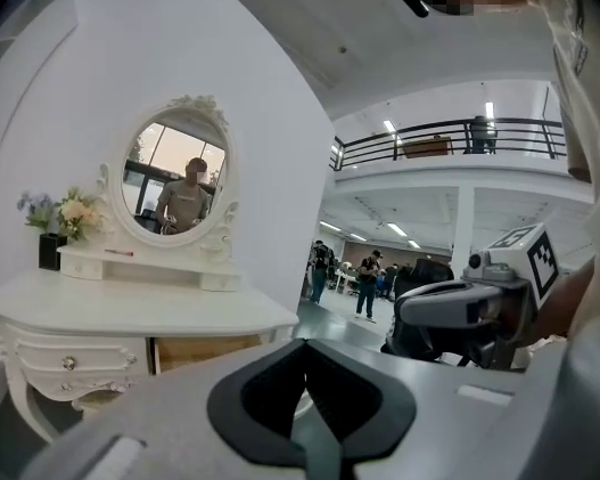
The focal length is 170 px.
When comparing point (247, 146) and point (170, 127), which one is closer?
point (170, 127)

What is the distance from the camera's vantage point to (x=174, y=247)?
2.205ft

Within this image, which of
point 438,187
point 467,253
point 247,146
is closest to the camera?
point 247,146

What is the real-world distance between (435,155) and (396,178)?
0.91m

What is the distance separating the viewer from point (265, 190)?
986 mm

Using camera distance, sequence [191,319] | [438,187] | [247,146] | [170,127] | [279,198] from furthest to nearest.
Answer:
[438,187]
[279,198]
[247,146]
[170,127]
[191,319]

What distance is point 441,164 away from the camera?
221.3 cm

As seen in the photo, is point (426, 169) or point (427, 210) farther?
point (427, 210)

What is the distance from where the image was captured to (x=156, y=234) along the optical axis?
624 mm

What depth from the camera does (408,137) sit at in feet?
10.03

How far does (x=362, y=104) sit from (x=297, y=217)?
15.655 feet

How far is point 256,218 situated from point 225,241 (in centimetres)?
22.2

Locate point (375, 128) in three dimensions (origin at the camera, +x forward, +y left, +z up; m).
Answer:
(4.344, -2.139, 3.295)

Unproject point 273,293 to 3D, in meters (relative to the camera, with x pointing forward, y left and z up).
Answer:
(1.079, 0.173, -0.348)

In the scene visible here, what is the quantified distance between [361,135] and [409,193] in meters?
2.56

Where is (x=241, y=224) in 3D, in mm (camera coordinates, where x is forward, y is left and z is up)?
(903, 311, 88)

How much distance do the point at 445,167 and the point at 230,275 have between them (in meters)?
3.30

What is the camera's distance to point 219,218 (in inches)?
31.39

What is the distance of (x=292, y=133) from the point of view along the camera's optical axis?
1.07 meters

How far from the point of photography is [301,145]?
3.720 ft

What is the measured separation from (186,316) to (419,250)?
23.538ft

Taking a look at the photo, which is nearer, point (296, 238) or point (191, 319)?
point (191, 319)

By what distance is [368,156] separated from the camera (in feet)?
12.29
